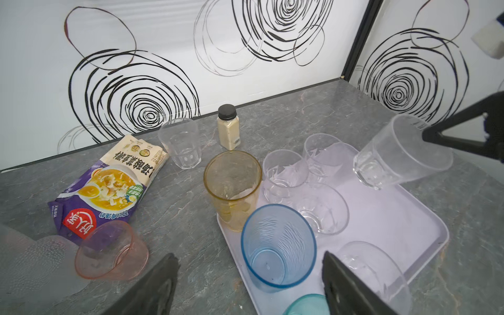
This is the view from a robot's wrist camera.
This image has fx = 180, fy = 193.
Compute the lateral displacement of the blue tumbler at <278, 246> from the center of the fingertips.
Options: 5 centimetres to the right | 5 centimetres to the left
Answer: 5 centimetres to the right
